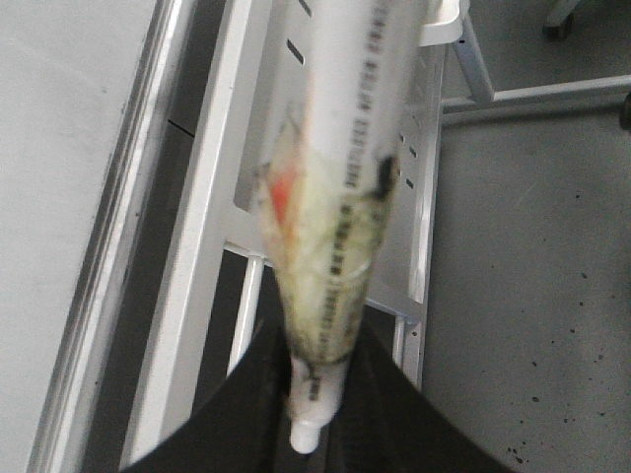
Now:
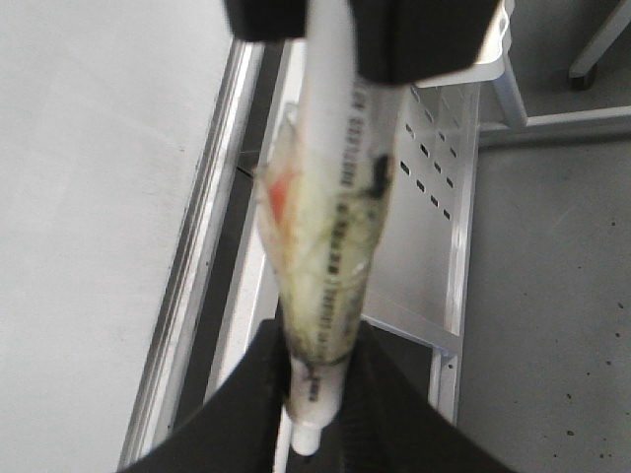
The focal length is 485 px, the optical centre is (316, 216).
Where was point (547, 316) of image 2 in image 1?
[513, 288]
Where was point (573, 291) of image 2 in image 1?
[538, 262]
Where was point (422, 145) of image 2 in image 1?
hidden
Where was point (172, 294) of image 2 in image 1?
[97, 245]
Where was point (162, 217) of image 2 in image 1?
[82, 162]
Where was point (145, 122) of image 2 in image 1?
[59, 57]
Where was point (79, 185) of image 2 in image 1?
out of view
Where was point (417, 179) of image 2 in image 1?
hidden
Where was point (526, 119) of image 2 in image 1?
[493, 94]
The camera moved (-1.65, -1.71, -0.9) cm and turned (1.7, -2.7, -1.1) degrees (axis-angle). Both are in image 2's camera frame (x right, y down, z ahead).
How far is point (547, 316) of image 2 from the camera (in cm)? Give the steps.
Same point in image 1: (513, 288)
Lens distortion: small
Corrected for the turn = (513, 288) rotated by (-1.7, 2.7, 1.1) degrees = (540, 309)
Parallax in x = 540 - 547 = -7 px, too small to triangulate
Depth: about 92.9 cm
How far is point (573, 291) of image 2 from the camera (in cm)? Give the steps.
Same point in image 1: (538, 262)
Lens distortion: small
Corrected for the turn = (538, 262) rotated by (-1.7, 2.7, 1.1) degrees = (566, 282)
Parallax in y = 282 - 291 = -9 px, too small to triangulate
Depth: about 92.2 cm
